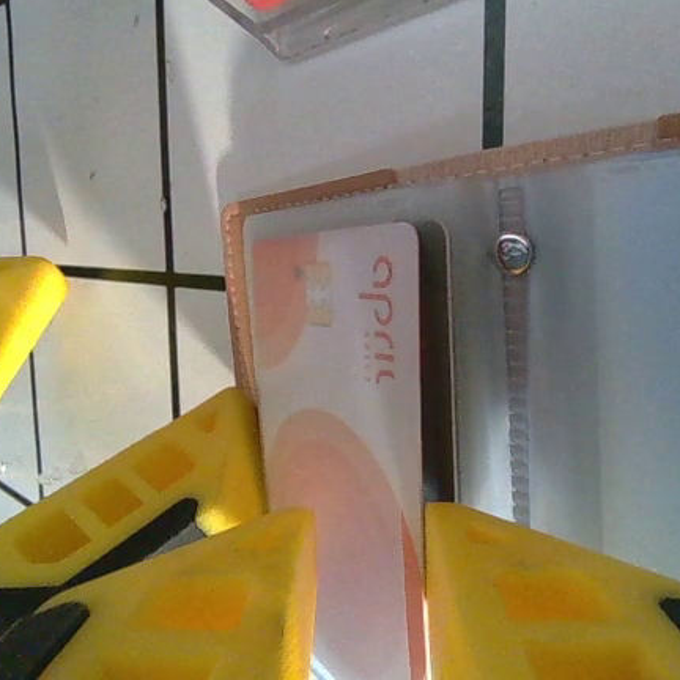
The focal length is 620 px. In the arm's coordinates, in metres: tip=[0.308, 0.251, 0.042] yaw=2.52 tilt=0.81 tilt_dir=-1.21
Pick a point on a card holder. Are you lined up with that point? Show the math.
Card holder: at (325, 189)
Where the gripper would land if lowered straight down: (417, 513)
Offset right in the image ≈ -0.033 m
Offset up in the image ≈ 0.058 m
Image right, in the arm's axes = (cos(yaw), sin(yaw)) = (cos(2.52), sin(2.52)) = (-0.813, 0.582)
Image up, in the arm's axes = (-sin(yaw), cos(yaw)) = (-0.582, -0.813)
Move = offset right × image right + offset up × image up = -0.033 × (-0.813, 0.582) + 0.058 × (-0.582, -0.813) = (-0.007, -0.066) m
Goal = tip + move = (0.308, 0.251) + (-0.007, -0.066) = (0.301, 0.185) m
Distance to move = √((-0.007)² + (-0.066)²) = 0.066 m
Lined up (within 0.02 m)? 0.066 ≥ 0.02, so no
